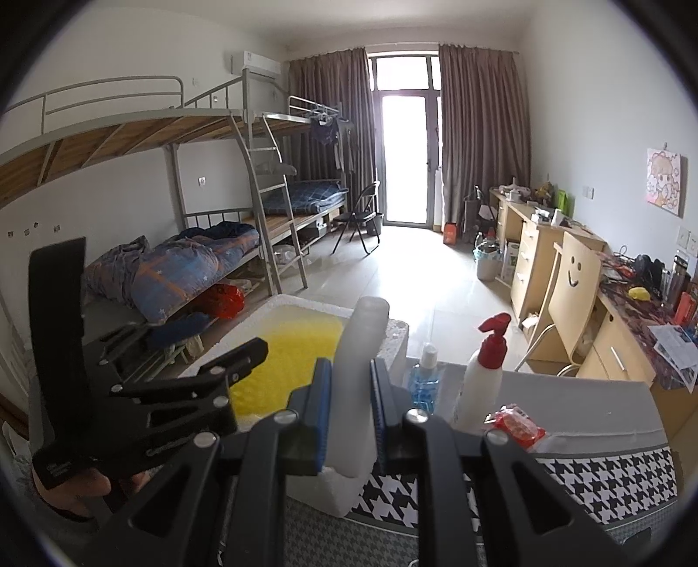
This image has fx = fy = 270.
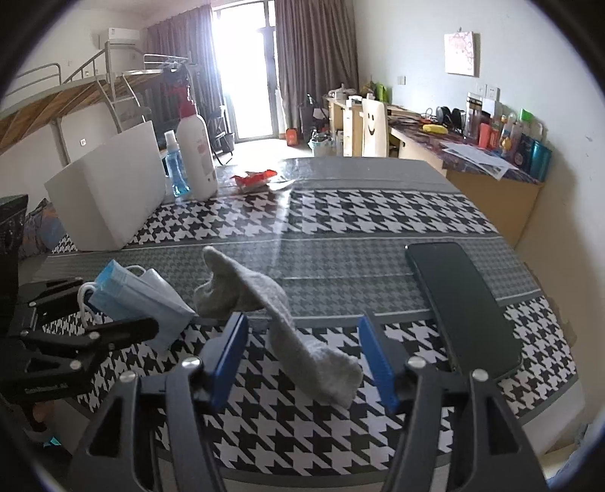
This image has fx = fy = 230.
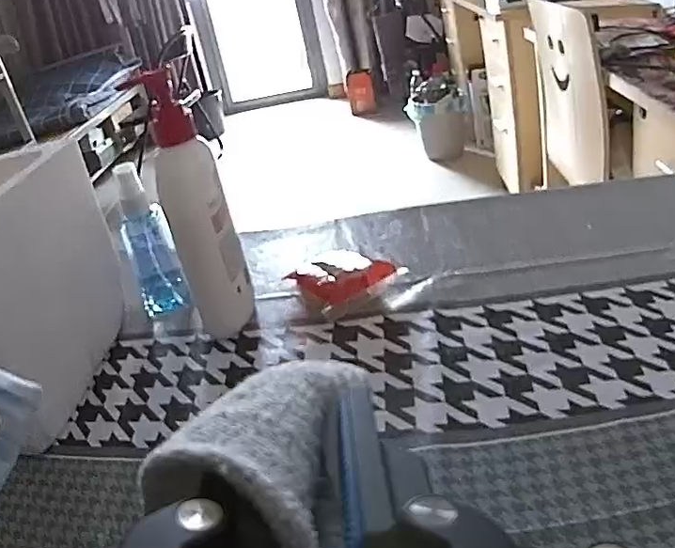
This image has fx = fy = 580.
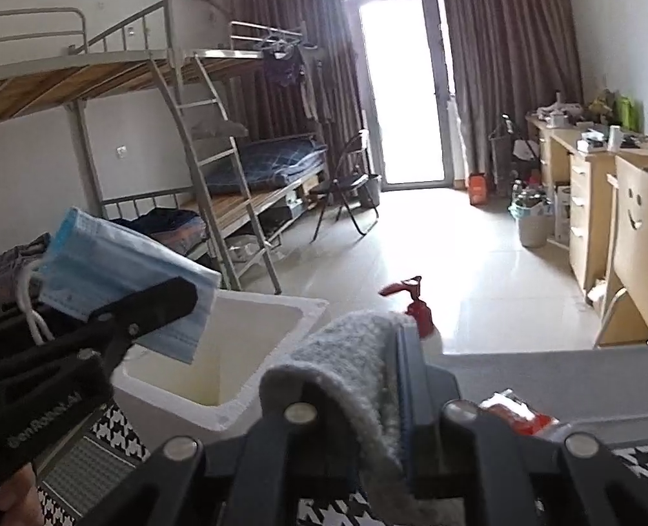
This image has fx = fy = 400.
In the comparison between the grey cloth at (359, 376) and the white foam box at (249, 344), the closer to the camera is the grey cloth.
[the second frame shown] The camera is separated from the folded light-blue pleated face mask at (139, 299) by 0.13 metres.
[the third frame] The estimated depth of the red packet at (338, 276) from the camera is 0.42 metres.
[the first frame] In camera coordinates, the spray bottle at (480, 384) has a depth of 0.23 metres.
